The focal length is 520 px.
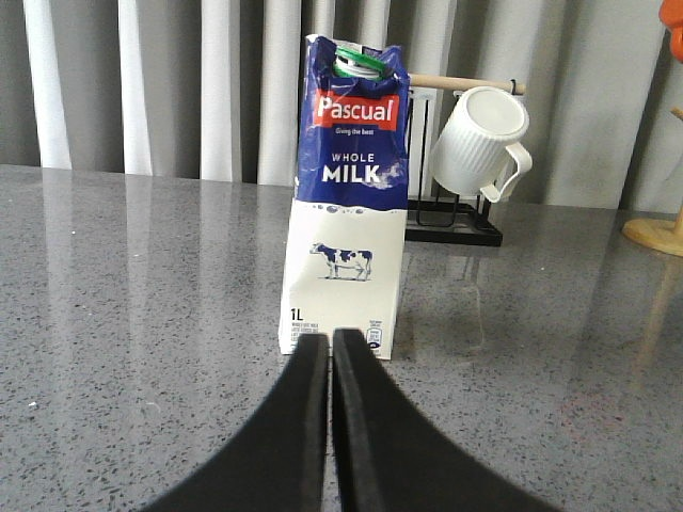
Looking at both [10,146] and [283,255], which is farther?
[10,146]

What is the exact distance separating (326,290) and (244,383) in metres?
0.073

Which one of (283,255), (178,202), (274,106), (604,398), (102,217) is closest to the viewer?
(604,398)

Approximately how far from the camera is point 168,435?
0.882 feet

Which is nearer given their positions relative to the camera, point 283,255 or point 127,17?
point 283,255

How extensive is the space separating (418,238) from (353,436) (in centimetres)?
51.4

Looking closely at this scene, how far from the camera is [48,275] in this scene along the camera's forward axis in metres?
0.424

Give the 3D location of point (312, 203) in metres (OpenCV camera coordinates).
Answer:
(-0.017, -0.017, 0.300)

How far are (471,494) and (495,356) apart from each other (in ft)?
1.070

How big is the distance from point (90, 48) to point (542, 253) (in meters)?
0.635

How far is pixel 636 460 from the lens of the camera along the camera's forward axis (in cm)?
28.4

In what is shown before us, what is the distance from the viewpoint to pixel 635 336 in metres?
0.417

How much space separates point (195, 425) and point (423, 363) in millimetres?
152

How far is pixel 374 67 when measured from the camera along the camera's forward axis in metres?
0.297

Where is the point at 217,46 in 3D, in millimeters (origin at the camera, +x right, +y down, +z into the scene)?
(-164, -244, 691)

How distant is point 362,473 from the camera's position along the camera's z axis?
6.7cm

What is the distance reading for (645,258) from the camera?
23.73 inches

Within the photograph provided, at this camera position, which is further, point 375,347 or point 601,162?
point 601,162

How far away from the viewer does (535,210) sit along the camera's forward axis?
0.752 m

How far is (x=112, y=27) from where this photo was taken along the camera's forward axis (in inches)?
28.27

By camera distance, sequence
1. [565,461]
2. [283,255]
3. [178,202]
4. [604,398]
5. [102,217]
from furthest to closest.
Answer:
[178,202] → [102,217] → [283,255] → [604,398] → [565,461]

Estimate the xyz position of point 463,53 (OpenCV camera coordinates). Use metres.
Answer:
(0.173, -0.255, 0.750)

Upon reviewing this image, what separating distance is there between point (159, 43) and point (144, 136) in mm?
124
